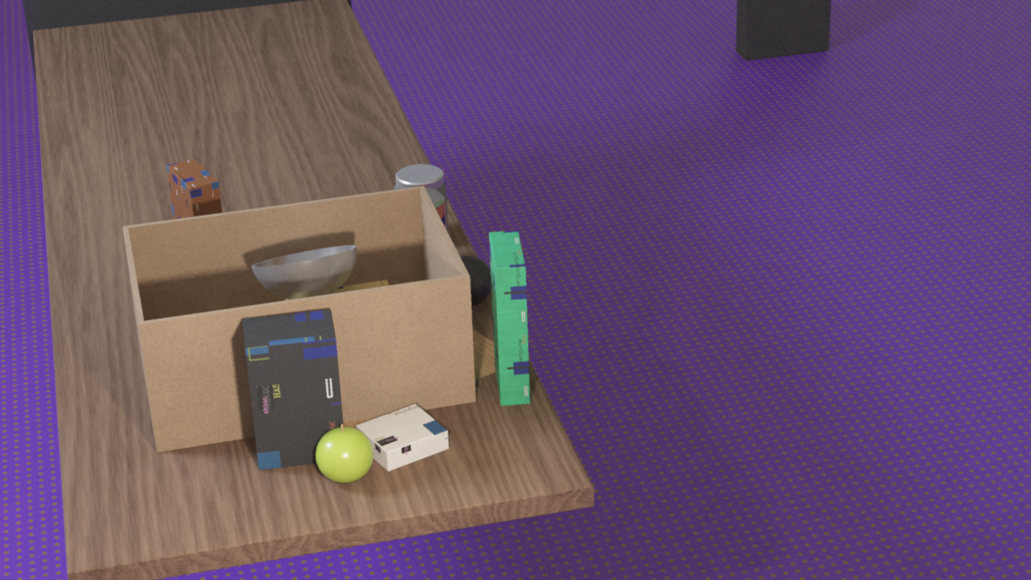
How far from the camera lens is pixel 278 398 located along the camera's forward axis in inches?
83.92

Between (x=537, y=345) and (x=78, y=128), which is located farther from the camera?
(x=537, y=345)

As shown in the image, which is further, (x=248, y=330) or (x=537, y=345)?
(x=537, y=345)

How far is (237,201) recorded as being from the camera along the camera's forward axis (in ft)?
9.214

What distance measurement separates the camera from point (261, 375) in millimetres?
2114

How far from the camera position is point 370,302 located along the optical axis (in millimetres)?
2192

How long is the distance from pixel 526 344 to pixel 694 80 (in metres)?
2.938

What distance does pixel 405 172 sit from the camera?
8.652 ft

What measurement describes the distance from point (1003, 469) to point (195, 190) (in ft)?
5.473

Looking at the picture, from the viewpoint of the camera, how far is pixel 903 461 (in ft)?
11.290

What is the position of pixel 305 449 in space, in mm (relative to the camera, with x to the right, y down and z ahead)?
(-239, 181, 2168)

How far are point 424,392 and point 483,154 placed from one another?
8.110ft

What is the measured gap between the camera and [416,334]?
2.226 metres

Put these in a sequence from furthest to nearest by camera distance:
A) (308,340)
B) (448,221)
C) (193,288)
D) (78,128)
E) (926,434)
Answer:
(926,434), (78,128), (448,221), (193,288), (308,340)

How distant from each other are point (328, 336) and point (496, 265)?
21.9 cm

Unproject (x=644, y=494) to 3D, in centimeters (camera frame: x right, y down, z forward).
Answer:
(22.8, 36.3, 337.2)

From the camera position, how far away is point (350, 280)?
96.85 inches
